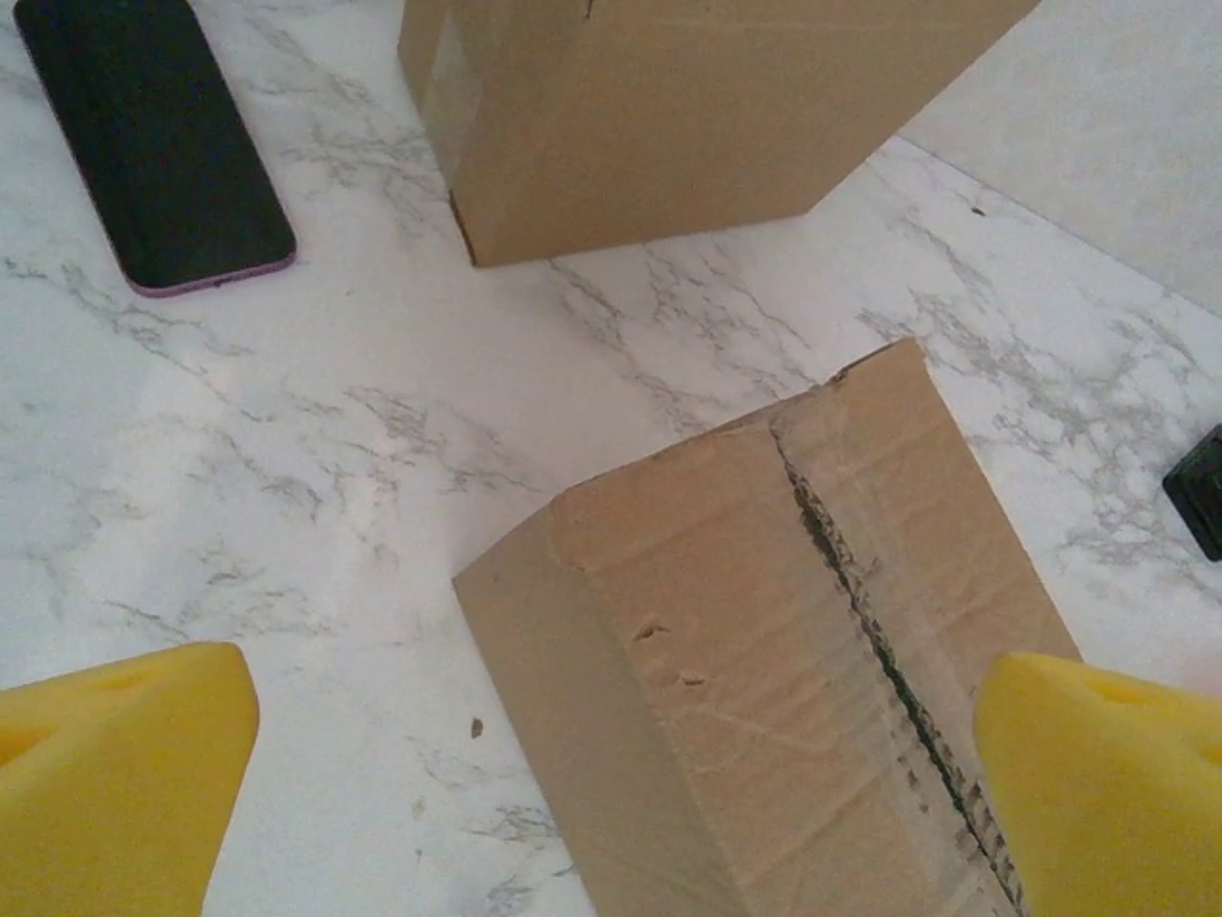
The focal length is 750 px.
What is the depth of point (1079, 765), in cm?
7.6
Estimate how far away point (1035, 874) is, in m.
0.083
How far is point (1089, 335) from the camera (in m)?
0.558
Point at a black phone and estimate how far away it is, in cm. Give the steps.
Pixel: (163, 144)
Edge pixels: (76, 166), (232, 98)
Apparent span = √((232 - 76)² + (166 - 98)²) = 170 px
Actual span ≈ 7.3 cm
Depth = focal length · actual span / apparent span = 750 · 7.3 / 170 = 32.2 cm
